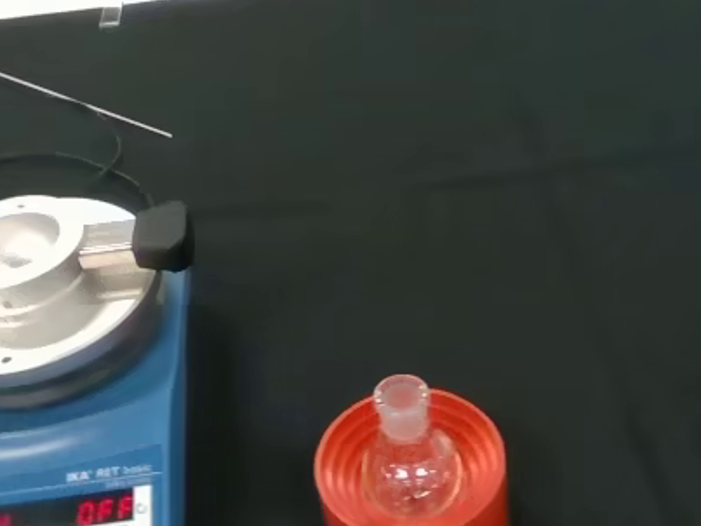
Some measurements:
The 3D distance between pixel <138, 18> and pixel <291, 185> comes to 0.32 m.
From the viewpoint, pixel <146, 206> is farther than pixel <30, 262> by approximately 0.21 m.
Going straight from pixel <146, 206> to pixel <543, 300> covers 0.30 m.
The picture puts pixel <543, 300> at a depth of 0.67 m.
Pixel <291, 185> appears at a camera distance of 0.79 m.
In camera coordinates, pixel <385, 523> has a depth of 0.51 m.
